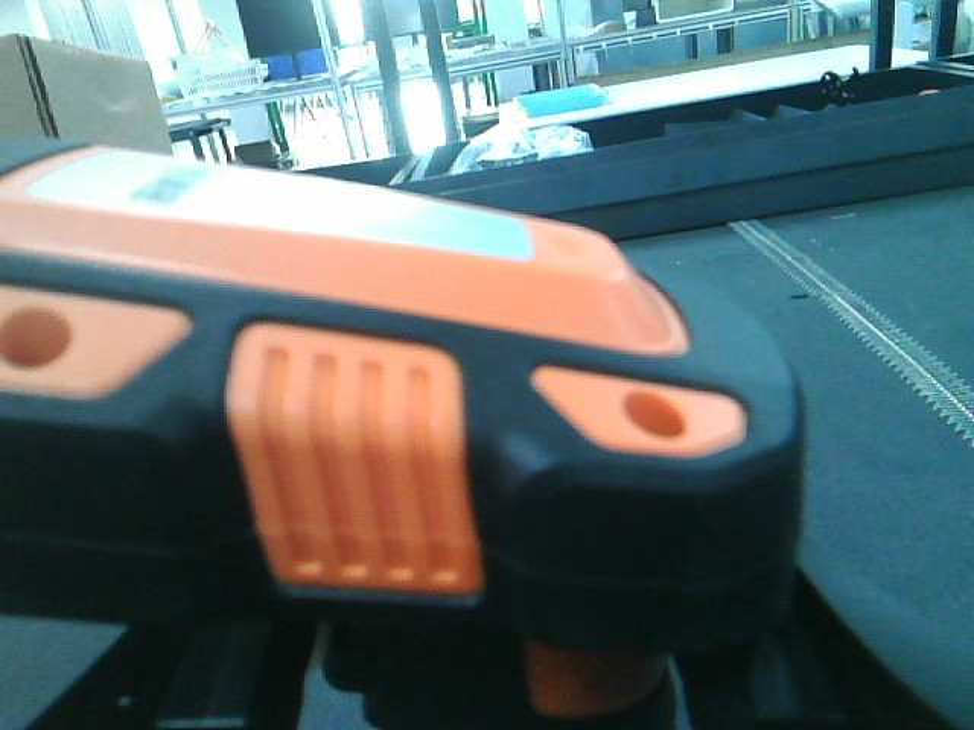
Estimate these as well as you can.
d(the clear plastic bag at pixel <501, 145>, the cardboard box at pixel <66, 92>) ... 87.1 cm
